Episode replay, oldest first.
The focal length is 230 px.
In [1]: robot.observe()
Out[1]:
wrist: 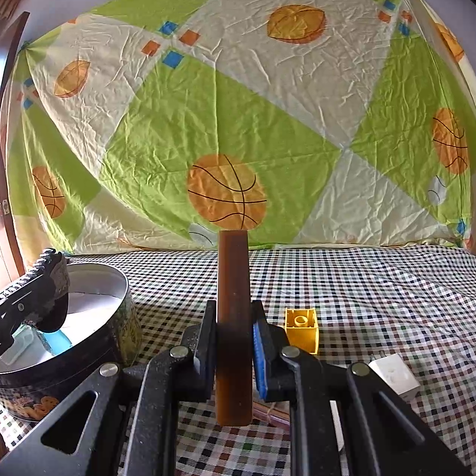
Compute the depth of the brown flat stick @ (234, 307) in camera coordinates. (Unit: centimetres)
10.4 cm

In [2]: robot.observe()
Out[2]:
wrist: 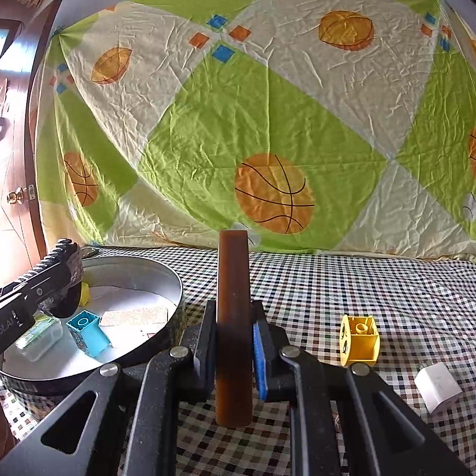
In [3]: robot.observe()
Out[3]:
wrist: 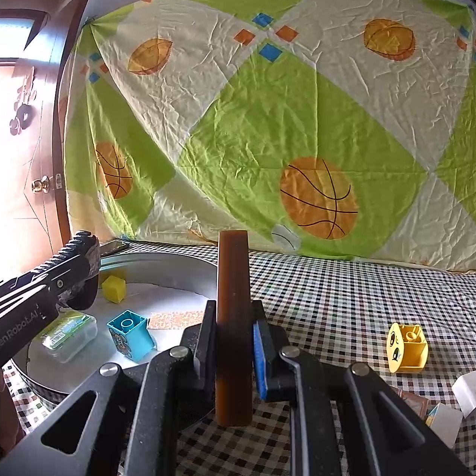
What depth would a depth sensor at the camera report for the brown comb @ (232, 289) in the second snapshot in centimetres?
10.8 cm

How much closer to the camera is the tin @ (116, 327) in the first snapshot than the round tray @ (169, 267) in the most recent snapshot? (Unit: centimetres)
14.8 cm

